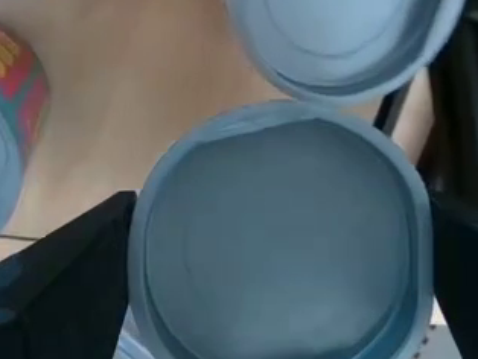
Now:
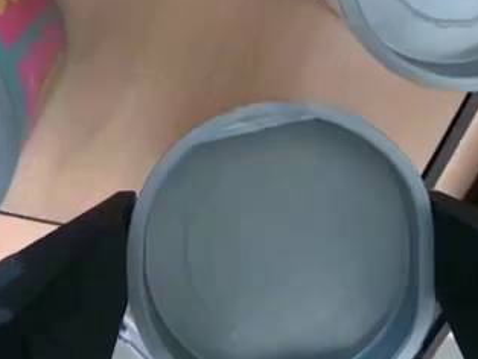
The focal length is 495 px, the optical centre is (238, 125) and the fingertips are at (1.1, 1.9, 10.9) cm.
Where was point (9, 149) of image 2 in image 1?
[15, 173]
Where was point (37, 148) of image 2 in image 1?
[33, 177]
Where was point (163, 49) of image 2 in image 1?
[129, 90]
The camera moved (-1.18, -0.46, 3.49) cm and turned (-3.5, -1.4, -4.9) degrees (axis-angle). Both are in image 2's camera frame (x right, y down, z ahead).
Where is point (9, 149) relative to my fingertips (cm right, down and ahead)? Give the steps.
Same point in image 1: (15, 173)
Lens distortion: small
Corrected for the turn = (15, 173) rotated by (3.5, 1.4, 4.9) degrees = (28, 124)
Parallax in y = 124 - 149 = -25 px
Pixels from centre = 124 - 125 = -1 px
Depth = (focal length * move down - pixels from centre * move ahead) / parallax = (495 * (-0.46) - (-1) * 3.49) / (-25) = (-227.7 - (-3.49)) / (-25) = -224.21 / (-25) = 9.0 cm
Right of the camera = (x - centre x) * depth / focal length = (9 - 238) * 9.0 / 495 = -4.2 cm
Down from the camera = (y - centre y) * depth / focal length = (149 - 125) * 9.0 / 495 = 0.4 cm
Offset = (right, down, depth) - fingertips = (-4.2, 0.4, 9.0) - (1.1, 1.9, 10.9) = (-5.3, -1.5, -1.9) cm
Between the fingers? no
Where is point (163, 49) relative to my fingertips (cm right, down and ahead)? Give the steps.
Same point in image 1: (129, 90)
Lens distortion: small
Corrected for the turn = (129, 90) rotated by (3.5, 1.4, 4.9) degrees = (146, 51)
Parallax in x = 146 - 163 = -17 px
Pixels from centre = 146 - 238 = -92 px
Depth = (focal length * move right - pixels from centre * move ahead) / parallax = (495 * (-1.18) - (-92) * 3.49) / (-17) = (-584.1 - (-321.08)) / (-17) = -263.02 / (-17) = 15.5 cm
Right of the camera = (x - centre x) * depth / focal length = (163 - 238) * 15.5 / 495 = -2.3 cm
Down from the camera = (y - centre y) * depth / focal length = (49 - 125) * 15.5 / 495 = -2.4 cm
Offset = (right, down, depth) - fingertips = (-2.3, -2.4, 15.5) - (1.1, 1.9, 10.9) = (-3.4, -4.3, 4.6) cm
Between the fingers? no
